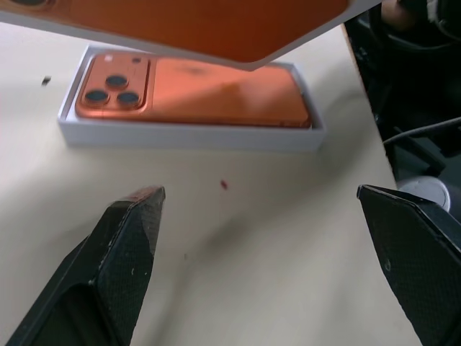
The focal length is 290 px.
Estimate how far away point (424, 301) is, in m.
0.069
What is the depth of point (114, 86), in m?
0.184
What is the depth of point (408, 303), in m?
0.075
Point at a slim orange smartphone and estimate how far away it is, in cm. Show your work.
Location: (132, 86)
Edges: (83, 84), (301, 95)
Size in the image = sqrt((301 - 83)^2 + (95 - 84)^2) = 218 px
True size: about 15.4 cm
Depth = focal length * true size / size in the image = 290 * 15.4 / 218 = 20.5 cm
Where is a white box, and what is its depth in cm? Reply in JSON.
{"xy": [81, 131], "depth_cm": 17.7}
